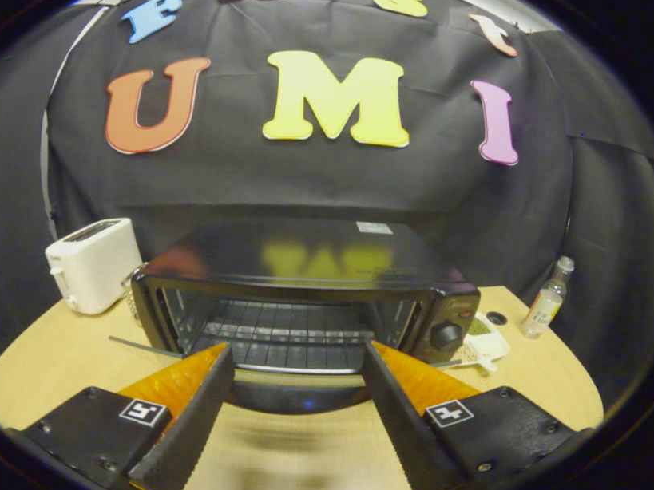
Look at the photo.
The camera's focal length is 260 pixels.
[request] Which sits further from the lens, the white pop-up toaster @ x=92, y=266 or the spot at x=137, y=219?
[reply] It would be the spot at x=137, y=219.
